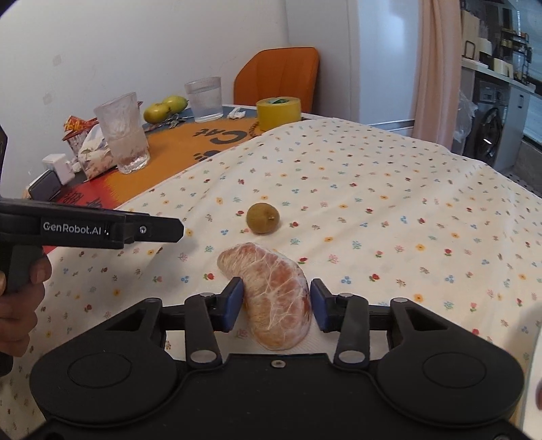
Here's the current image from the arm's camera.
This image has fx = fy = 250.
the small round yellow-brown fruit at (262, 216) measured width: 1.1 inches.
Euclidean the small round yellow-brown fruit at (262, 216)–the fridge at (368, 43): 31.7 inches.
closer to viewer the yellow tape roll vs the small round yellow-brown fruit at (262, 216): The small round yellow-brown fruit.
